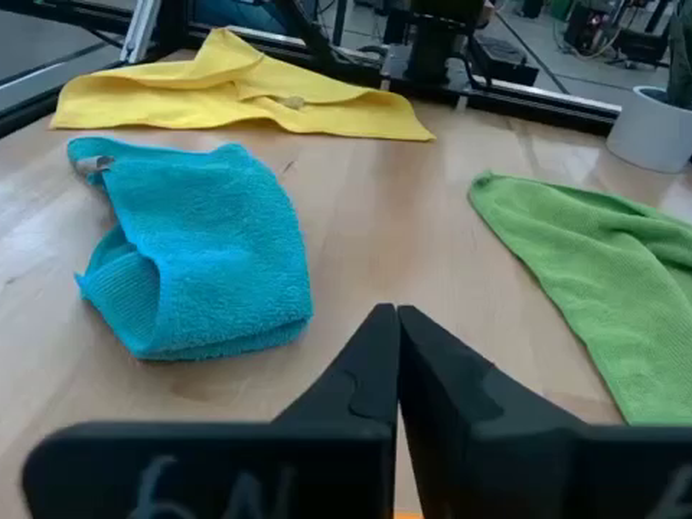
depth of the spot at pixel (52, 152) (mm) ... 372
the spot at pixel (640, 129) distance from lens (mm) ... 546
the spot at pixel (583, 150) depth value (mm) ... 598
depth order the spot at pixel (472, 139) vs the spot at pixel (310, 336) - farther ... spot at pixel (472, 139)
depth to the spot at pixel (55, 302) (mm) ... 244
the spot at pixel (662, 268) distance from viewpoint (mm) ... 338
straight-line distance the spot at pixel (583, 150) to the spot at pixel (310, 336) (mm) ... 505
